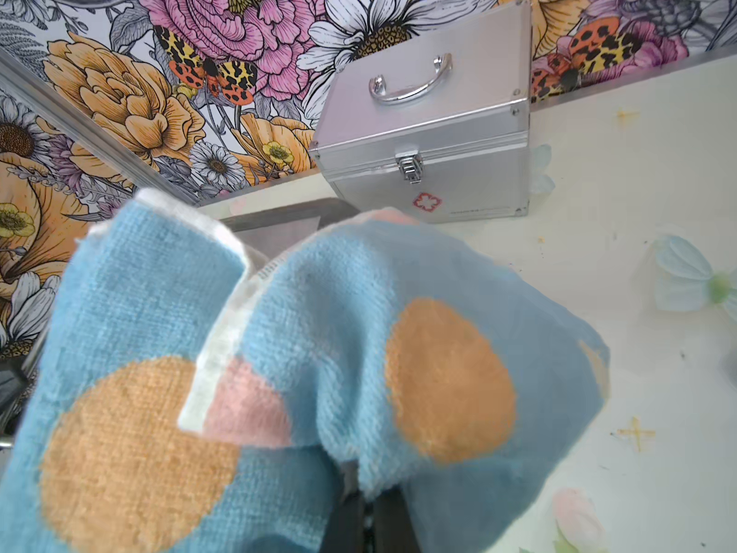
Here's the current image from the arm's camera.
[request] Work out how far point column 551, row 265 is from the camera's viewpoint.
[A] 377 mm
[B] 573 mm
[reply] A
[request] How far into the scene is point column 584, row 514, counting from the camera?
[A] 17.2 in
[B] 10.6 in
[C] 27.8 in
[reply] B
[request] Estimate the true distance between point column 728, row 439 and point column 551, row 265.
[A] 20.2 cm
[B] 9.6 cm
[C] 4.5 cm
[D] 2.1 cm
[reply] A
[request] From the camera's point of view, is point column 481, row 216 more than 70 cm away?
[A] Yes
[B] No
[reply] B
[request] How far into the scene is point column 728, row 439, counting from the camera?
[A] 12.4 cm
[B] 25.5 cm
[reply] B
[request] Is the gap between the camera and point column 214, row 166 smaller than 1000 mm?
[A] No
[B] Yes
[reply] B
